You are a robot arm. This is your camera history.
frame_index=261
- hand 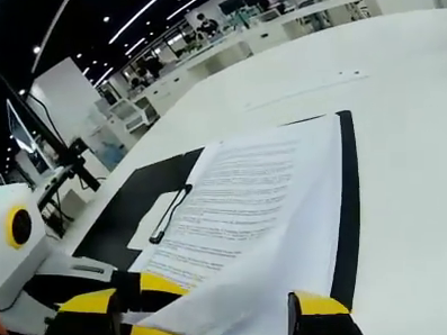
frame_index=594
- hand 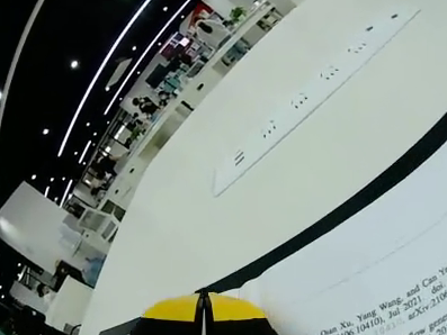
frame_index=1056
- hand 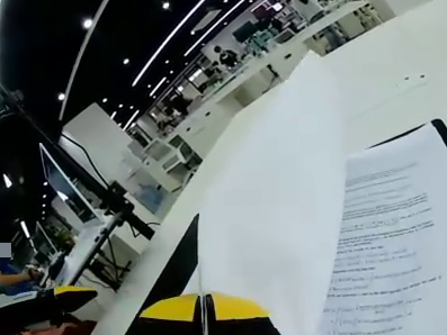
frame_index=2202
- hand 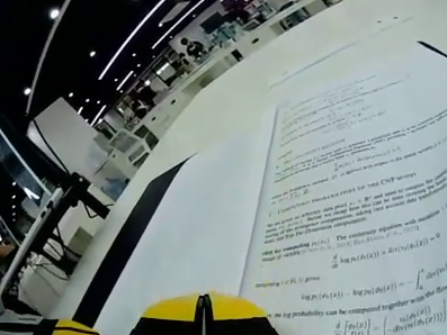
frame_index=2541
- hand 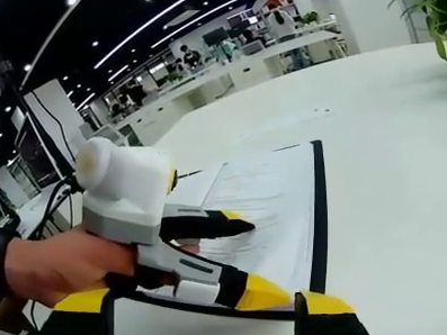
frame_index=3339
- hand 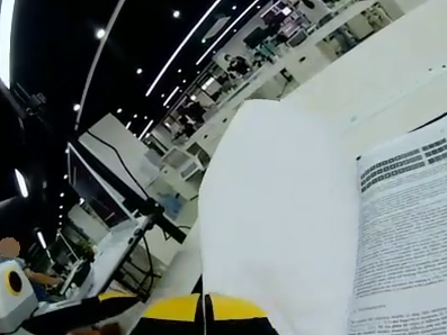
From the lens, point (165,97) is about 5.64 m away.
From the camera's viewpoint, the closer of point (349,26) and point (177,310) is point (177,310).
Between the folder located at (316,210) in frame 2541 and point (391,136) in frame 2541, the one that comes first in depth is the folder located at (316,210) in frame 2541.
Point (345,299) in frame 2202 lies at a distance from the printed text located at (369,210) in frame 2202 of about 0.04 m.
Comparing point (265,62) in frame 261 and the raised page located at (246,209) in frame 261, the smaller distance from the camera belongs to the raised page located at (246,209) in frame 261.
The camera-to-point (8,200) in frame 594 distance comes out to 3.17 m.
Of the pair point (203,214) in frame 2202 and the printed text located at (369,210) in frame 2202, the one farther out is point (203,214) in frame 2202.
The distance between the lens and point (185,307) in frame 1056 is 0.08 m.
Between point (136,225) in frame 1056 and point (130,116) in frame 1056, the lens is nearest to point (136,225) in frame 1056.
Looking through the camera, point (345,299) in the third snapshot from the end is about 0.07 m away.
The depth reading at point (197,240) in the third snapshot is 0.42 m.
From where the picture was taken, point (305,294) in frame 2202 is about 0.09 m away.
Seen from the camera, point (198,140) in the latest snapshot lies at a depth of 3.08 m.
